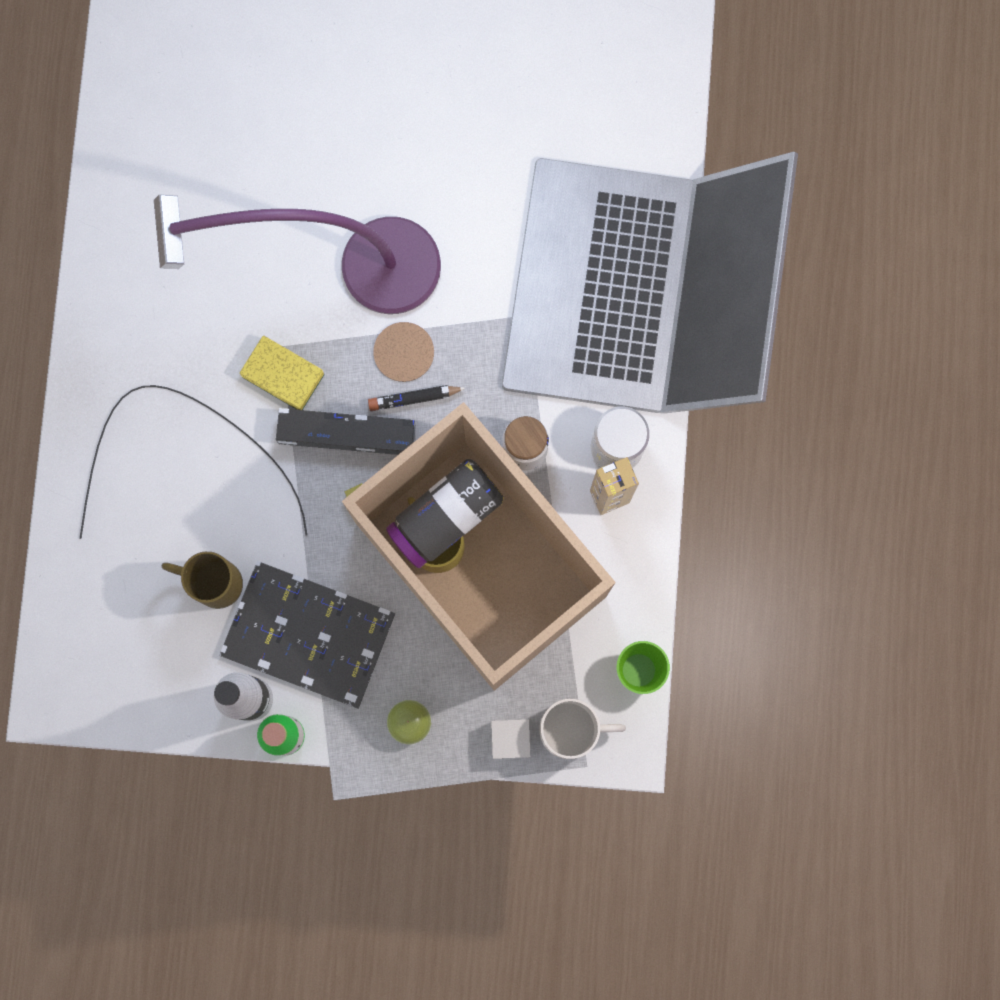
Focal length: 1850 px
Query: Estimate the distance from the camera to the cup seen at (x=643, y=667). Tell me briefly.
Result: Maybe 2.52 m.
Query: In this image, is the laptop seen at (x=650, y=285) over 2 m away from the camera? (yes/no)
Result: yes
Query: How far is the box seen at (x=344, y=431) from me, looking through this camera? Tell me briefly.
Result: Around 2.53 m.
Query: Point (x=495, y=887) — depth? Tell me briefly.
Result: 3.12 m or so.
Query: Estimate the camera's range to point (x=352, y=445). Tell me briefly.
Result: It's about 2.53 m away.
Query: Depth to the mug seen at (x=209, y=579), please. Tell me briefly.
Result: It's about 2.54 m away.
